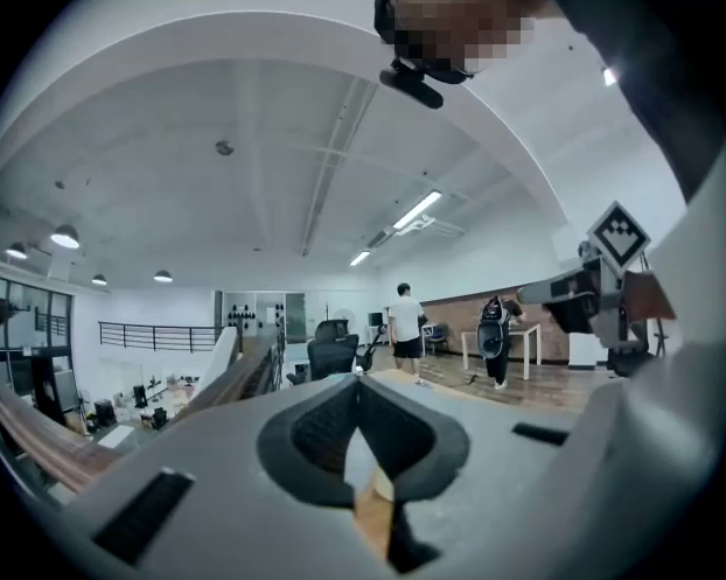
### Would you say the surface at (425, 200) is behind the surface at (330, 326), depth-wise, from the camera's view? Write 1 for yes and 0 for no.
1

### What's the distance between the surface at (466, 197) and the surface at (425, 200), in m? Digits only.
0.83

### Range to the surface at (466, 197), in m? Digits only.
2.59

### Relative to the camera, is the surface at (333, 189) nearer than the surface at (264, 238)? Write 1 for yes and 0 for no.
1

